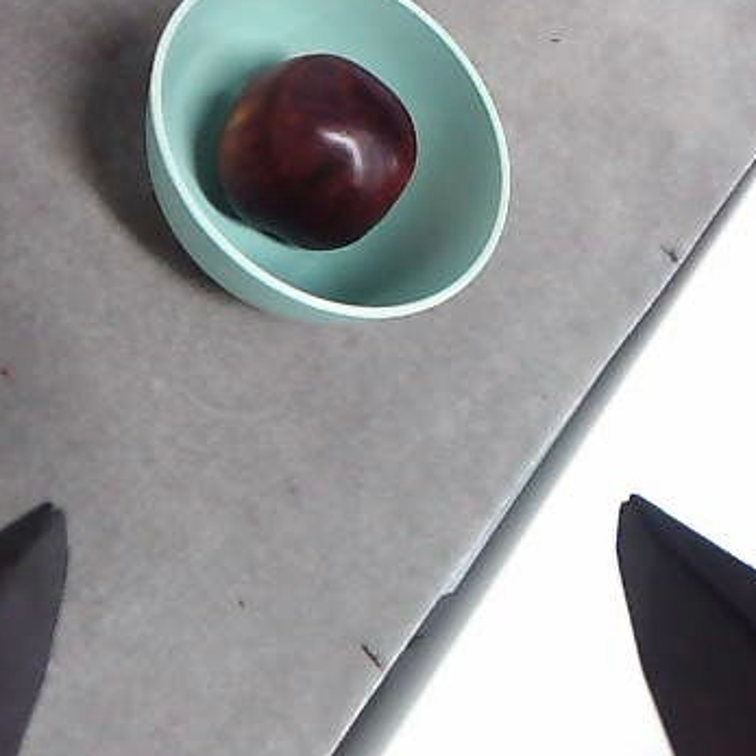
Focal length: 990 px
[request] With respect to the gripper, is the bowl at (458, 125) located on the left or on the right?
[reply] right
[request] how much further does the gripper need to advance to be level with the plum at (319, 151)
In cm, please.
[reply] about 18.7 cm
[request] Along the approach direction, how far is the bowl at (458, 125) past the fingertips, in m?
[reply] about 0.231 m
